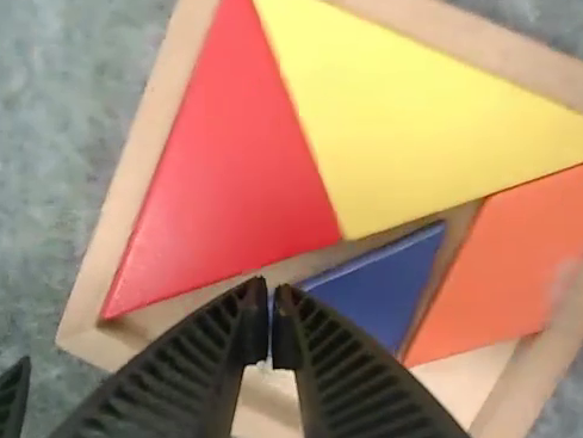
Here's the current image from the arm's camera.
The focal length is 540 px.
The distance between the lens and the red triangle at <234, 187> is 131 millimeters.
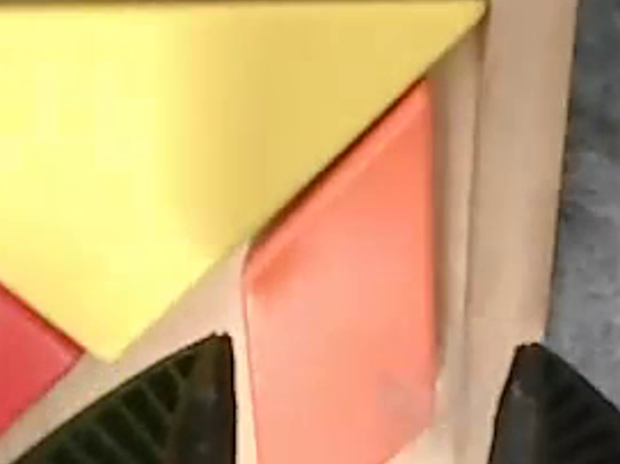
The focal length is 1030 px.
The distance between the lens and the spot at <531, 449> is 110 millimeters.
